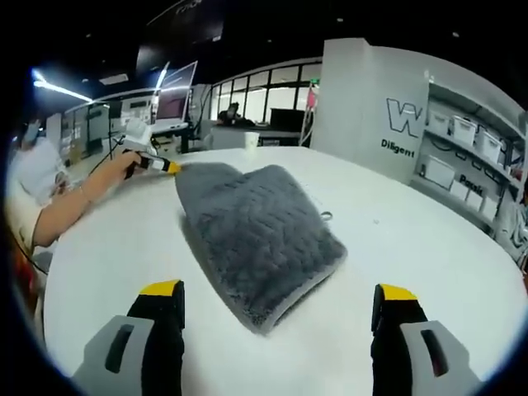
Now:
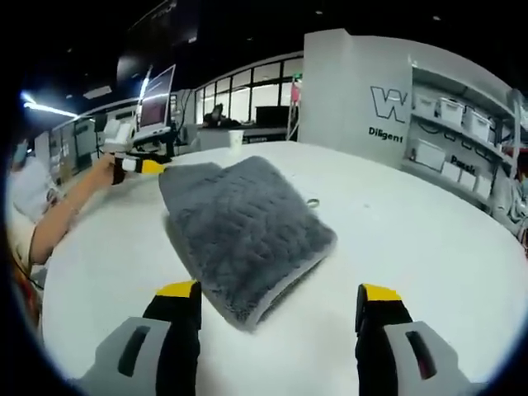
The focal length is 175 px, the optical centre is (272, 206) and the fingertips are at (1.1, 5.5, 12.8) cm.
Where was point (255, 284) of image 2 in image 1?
[271, 292]
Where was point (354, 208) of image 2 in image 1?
[364, 223]
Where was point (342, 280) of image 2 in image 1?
[350, 292]
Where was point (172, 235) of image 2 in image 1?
[187, 235]
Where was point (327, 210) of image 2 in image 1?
[338, 223]
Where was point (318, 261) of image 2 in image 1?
[328, 274]
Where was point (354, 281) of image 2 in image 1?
[362, 294]
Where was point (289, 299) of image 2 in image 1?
[301, 307]
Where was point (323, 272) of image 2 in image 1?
[333, 284]
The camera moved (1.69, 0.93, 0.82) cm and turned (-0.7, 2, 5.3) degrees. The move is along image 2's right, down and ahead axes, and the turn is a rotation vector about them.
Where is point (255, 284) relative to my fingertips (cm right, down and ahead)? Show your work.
Match in image 1: (271, 292)
Lens distortion: too large to triangulate
Depth ≈ 13.0 cm
Right of the camera ≈ -1.4 cm
Down from the camera ≈ 6.3 cm
From the fingertips = (right, down, depth) - fingertips = (-1.4, 6.3, 13.0) - (1.1, 5.5, 12.8) = (-2.5, 0.8, 0.2) cm
Would closing now pinch that exact spot? maybe
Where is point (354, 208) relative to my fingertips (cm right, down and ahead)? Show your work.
Match in image 1: (364, 223)
Lens distortion: small
With the camera's turn undone = (364, 223) rotated by (0.7, -2, -5.3) degrees = (357, 212)
Parallax in y = 212 - 208 = 4 px, too small to triangulate
Depth ≈ 31.4 cm
Right of the camera ≈ 15.8 cm
Down from the camera ≈ 0.4 cm
From the fingertips = (right, down, depth) - fingertips = (15.8, 0.4, 31.4) - (1.1, 5.5, 12.8) = (14.7, -5.1, 18.6) cm
Would closing now pinch that exact spot? no
